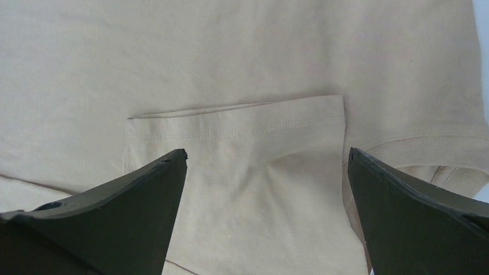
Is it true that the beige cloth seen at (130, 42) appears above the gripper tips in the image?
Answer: yes
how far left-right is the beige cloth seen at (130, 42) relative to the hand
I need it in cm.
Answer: 11.9 centimetres to the left
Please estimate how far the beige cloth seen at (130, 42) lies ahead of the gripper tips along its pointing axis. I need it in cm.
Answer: approx. 12.3 centimetres
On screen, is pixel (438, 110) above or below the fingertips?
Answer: above
